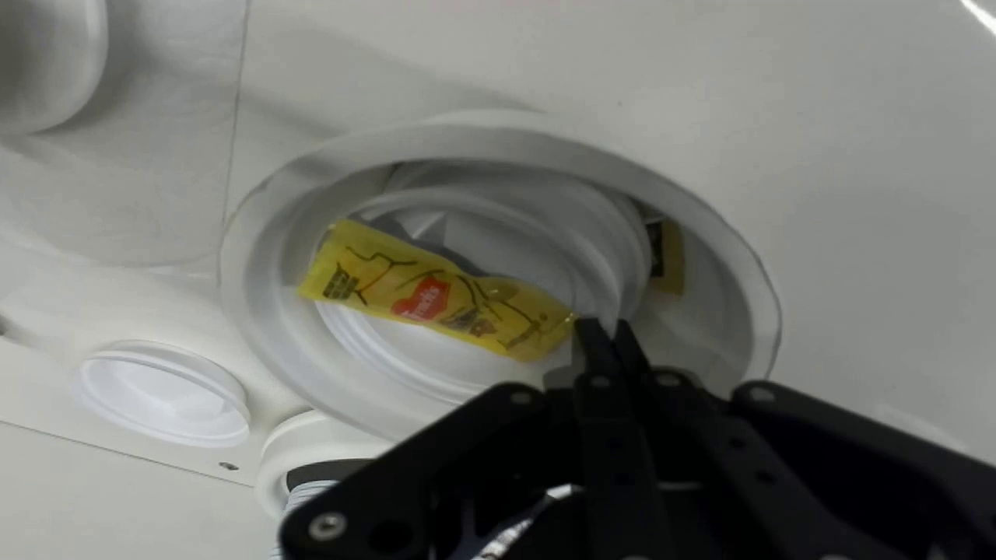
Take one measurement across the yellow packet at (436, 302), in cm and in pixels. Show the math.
True size ≈ 2.3 cm
Endpoints: (429, 328), (449, 259)
Size in pixels = √((449 - 429)² + (328 - 259)²) = 72 px
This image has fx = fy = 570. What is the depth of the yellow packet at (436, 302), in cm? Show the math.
Distance from the camera = focal length × true size / size in pixels = 570 × 2.3 / 72 = 18.2 cm
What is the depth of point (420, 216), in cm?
16.9
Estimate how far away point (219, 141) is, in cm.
18.3
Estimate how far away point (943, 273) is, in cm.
18.5
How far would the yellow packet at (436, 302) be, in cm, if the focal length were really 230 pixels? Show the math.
Distance from the camera = focal length × true size / size in pixels = 230 × 2.3 / 72 = 7.3 cm
